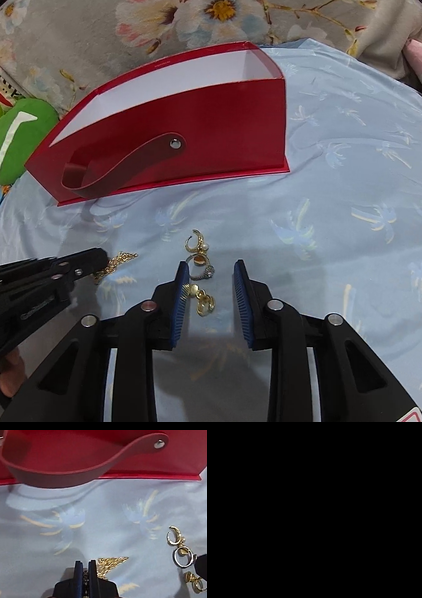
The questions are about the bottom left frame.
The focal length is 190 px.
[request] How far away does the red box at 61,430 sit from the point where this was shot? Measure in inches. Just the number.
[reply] 4.8
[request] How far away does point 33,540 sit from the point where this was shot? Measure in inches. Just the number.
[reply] 5.2
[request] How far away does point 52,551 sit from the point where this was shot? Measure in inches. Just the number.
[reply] 5.2
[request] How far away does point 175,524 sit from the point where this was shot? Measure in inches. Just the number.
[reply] 6.9
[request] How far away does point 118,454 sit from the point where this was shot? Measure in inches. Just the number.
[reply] 4.7
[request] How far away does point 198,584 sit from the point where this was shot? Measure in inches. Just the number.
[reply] 5.8
